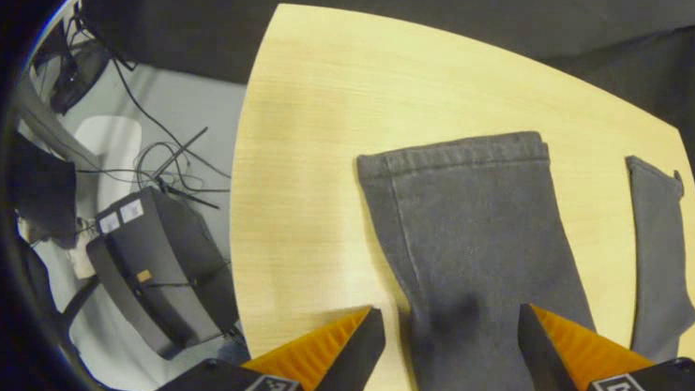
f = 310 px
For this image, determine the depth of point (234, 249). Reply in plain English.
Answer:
The depth at point (234, 249) is 16.8 cm.
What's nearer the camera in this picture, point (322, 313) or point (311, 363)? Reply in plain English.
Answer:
The nearer to the camera, of point (322, 313) and point (311, 363), is point (311, 363).
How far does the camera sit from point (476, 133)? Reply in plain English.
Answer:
The z-distance from the camera to point (476, 133) is 21.6 cm.
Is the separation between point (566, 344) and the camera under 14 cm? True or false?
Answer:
True.
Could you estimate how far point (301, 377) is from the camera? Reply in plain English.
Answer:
The image puts point (301, 377) at a depth of 8.4 cm.
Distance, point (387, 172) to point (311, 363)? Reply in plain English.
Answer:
The distance of point (387, 172) from point (311, 363) is about 13.4 cm.
